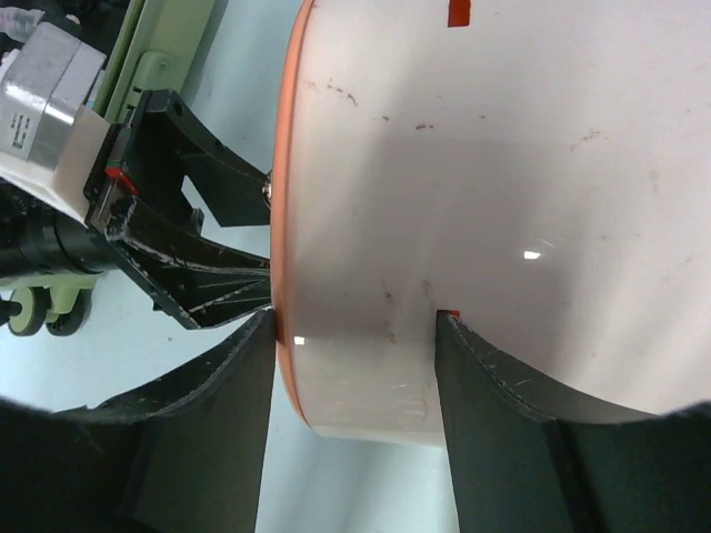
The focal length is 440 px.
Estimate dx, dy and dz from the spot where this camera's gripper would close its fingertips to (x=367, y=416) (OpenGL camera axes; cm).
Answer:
(0.3, -3.4, 0.0)

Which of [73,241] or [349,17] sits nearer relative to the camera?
[349,17]

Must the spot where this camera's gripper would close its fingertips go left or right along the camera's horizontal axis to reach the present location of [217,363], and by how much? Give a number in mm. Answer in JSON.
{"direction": "left", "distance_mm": 30}

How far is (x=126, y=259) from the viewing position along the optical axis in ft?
0.691

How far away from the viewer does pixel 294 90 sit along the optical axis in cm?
13.3

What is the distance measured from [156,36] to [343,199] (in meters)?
0.348

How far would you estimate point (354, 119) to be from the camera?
5.18 inches

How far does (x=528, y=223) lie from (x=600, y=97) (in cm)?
4.1

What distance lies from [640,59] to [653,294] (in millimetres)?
67

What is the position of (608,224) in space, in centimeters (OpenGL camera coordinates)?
(7.1, 1.3, -12.3)

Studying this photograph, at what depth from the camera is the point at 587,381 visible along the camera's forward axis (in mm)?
132

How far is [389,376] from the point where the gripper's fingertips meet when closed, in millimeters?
22

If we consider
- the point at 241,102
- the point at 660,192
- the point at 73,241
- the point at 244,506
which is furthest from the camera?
the point at 241,102

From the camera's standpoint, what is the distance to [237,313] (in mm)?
278

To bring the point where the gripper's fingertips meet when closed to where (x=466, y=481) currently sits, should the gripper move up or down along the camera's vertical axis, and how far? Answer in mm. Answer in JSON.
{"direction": "down", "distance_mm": 34}

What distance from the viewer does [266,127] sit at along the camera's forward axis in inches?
17.10

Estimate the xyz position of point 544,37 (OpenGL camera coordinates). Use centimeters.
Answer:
(5.3, 6.7, -12.3)

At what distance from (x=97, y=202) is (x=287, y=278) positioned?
12.5 cm

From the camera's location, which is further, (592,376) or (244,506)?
(592,376)

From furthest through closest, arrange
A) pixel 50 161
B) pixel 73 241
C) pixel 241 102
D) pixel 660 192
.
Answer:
1. pixel 241 102
2. pixel 73 241
3. pixel 50 161
4. pixel 660 192

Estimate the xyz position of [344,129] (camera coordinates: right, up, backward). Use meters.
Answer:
(-0.005, 0.043, -0.132)

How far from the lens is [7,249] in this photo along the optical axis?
236mm

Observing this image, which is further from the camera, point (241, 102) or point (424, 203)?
point (241, 102)

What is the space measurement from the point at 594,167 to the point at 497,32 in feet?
0.158

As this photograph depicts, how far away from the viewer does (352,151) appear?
0.132 meters

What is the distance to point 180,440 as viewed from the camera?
0.213 feet

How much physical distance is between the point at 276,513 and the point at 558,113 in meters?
0.411
